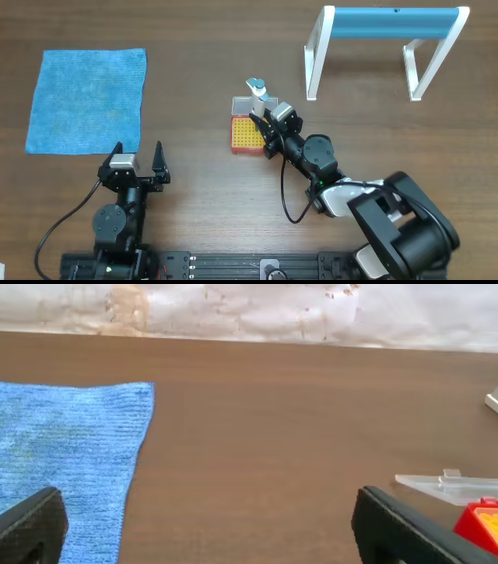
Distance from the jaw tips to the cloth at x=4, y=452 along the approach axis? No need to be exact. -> 19 cm.
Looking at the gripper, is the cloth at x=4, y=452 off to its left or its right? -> Left.
